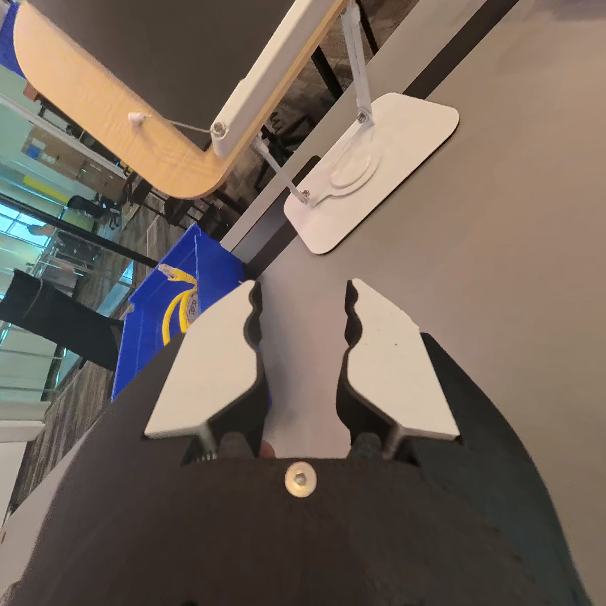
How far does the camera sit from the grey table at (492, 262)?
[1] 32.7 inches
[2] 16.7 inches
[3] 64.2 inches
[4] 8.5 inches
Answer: 4
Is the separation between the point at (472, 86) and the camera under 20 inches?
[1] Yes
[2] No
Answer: 1
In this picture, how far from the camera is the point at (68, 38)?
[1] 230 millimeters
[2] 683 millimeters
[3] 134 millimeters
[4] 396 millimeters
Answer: 1
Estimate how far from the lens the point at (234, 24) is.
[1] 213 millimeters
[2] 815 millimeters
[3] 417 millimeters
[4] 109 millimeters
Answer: 1
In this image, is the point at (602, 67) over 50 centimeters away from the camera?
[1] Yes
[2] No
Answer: 2
